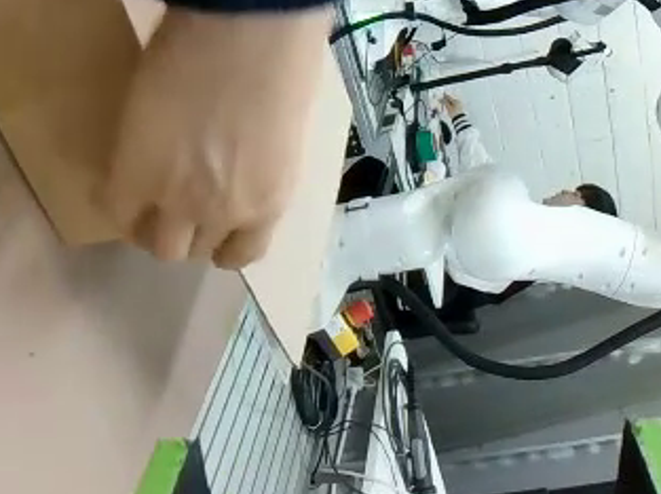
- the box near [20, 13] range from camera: 344 mm
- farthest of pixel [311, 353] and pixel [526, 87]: pixel [526, 87]
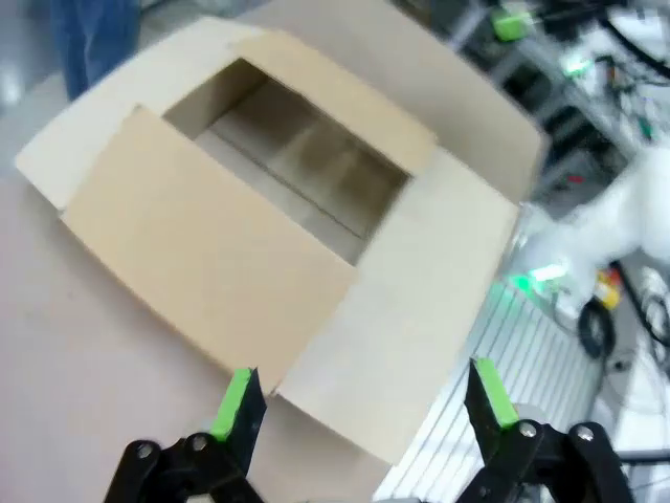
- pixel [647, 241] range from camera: 481 mm
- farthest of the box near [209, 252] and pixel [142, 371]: pixel [142, 371]
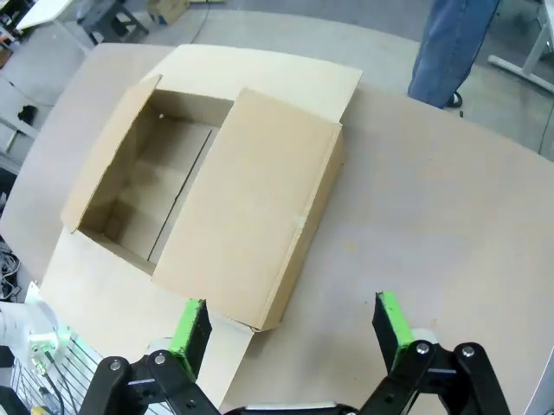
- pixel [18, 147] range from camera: 2026 mm
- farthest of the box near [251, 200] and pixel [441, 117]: pixel [441, 117]
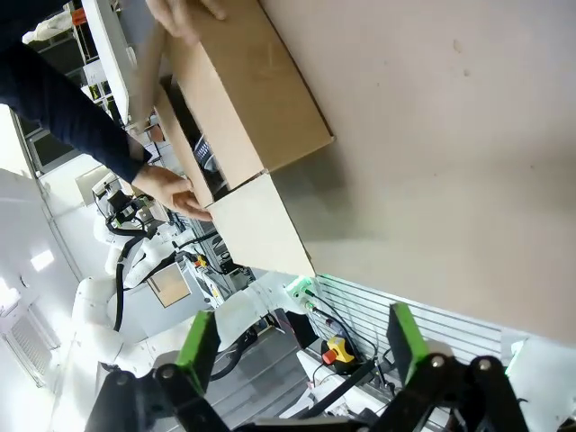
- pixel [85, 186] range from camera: 4906 mm
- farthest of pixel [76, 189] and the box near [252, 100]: pixel [76, 189]
